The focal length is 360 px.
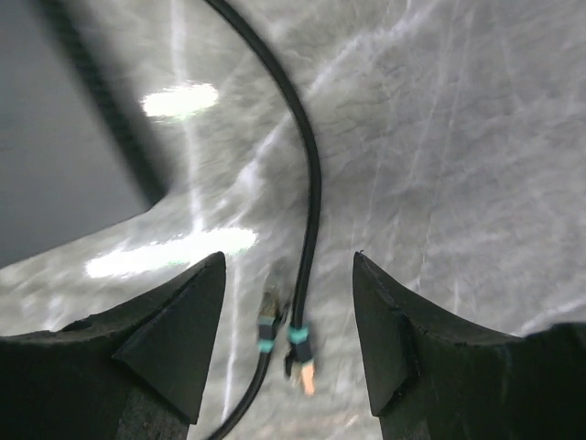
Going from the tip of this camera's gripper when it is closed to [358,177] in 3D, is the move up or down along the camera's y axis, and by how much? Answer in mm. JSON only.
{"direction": "up", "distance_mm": 38}

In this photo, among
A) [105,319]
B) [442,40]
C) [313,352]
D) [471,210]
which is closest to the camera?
[105,319]

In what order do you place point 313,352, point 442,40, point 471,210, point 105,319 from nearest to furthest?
point 105,319
point 442,40
point 471,210
point 313,352

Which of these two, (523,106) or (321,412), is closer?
(523,106)

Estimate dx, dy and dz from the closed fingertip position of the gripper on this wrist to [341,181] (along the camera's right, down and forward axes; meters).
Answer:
(0.026, -0.036, 0.025)

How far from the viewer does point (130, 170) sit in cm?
14.8

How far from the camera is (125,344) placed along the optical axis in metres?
0.067

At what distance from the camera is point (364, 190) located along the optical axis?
0.578ft

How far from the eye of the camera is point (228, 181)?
0.173m

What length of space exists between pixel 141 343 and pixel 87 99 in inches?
4.23

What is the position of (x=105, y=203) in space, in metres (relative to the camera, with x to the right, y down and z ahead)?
(-0.081, -0.006, 0.149)

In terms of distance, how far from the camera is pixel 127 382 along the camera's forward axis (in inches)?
2.64

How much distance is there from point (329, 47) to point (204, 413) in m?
0.223

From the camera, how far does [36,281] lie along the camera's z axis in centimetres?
19.1

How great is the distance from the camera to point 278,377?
8.56 inches

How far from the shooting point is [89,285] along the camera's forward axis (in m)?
0.193

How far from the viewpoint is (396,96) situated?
161mm

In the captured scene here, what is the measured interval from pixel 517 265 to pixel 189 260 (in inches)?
6.90

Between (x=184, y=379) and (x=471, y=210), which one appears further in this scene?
(x=471, y=210)

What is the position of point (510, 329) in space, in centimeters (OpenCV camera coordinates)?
(12.3, 6.5, 20.8)

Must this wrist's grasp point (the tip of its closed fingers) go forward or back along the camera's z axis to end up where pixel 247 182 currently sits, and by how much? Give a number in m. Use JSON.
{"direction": "forward", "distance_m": 0.025}

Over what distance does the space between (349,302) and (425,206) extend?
0.066 metres

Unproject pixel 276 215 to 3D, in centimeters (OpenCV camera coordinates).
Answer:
(-1.2, -0.1, 18.0)

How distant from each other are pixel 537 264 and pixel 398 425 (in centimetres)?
15.6

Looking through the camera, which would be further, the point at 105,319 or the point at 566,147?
the point at 566,147

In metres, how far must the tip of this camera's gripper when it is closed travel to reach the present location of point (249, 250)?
0.043

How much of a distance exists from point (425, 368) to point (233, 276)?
14.3 cm
